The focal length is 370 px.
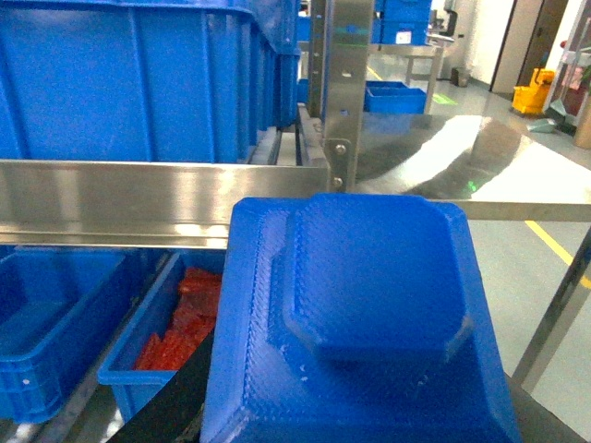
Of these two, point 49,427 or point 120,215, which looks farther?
point 49,427

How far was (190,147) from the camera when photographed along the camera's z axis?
1.256 ft

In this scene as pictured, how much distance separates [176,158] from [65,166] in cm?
10.8

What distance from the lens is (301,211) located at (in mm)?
65

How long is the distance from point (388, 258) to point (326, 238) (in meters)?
0.011

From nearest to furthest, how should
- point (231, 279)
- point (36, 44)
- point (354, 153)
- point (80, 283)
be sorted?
point (231, 279), point (36, 44), point (354, 153), point (80, 283)

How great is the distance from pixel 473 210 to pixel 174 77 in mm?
532

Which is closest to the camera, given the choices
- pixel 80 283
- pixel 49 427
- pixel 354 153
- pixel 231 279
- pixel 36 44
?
pixel 231 279

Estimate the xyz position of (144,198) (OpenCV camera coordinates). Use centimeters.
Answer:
(-16.8, -3.4, 39.1)

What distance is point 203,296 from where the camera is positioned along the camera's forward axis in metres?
0.969

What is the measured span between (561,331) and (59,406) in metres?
1.070

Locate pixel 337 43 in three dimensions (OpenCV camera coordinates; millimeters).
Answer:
(40, -227, 450)

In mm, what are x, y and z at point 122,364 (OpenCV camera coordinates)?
(-335, 245, 685)

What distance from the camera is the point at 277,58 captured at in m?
0.797

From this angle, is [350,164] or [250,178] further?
[350,164]

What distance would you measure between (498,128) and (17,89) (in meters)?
1.080

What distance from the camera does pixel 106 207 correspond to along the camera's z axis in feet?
1.295

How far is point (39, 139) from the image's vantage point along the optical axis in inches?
14.91

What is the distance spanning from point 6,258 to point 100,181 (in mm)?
844

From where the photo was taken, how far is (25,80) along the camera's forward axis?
35.3 cm

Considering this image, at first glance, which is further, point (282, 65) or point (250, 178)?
point (282, 65)

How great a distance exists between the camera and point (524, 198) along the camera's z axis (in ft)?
2.234

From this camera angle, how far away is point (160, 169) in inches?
14.71
